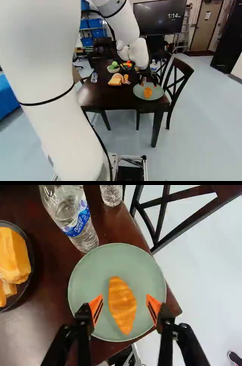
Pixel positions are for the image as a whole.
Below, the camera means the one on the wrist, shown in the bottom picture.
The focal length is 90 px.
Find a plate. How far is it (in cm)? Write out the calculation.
Pixel: (128, 258)
Edges: (98, 338), (134, 246)
Apparent size = √((134 - 98)² + (338 - 246)²) = 99 px
True size ≈ 25.8 cm
Depth = focal length · true size / apparent size = 90 · 25.8 / 99 = 23.5 cm
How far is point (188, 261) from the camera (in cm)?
105.6
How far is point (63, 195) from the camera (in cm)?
10.9
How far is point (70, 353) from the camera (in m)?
0.226
